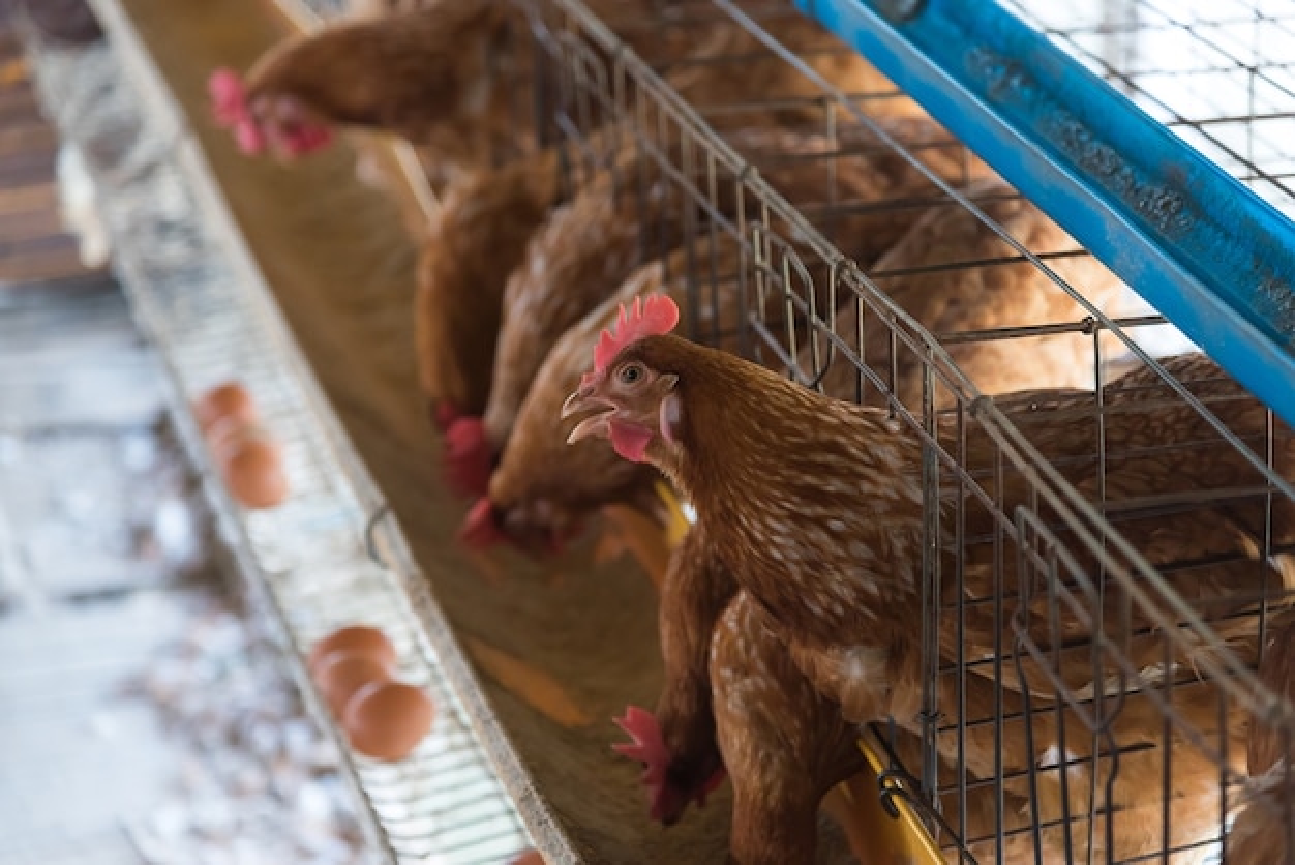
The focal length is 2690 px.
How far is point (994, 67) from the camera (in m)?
1.327
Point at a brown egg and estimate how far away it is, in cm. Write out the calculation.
Location: (387, 719)
Edge pixels: (346, 729), (435, 708)
Size in the image = √((435 - 346)² + (729 - 708)²) = 91 px
Real size ≈ 5.3 cm
Distance from the camera = focal length · real size / size in the image = 2690 · 5.3 / 91 = 156.7 cm
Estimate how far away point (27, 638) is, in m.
2.334
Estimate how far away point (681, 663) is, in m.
1.420
